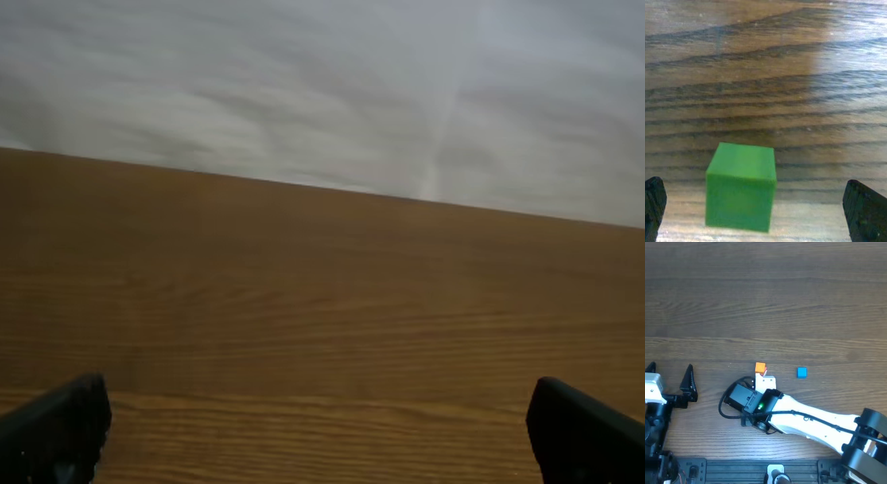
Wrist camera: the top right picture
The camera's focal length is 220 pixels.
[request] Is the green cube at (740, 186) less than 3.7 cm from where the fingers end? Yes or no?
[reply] yes
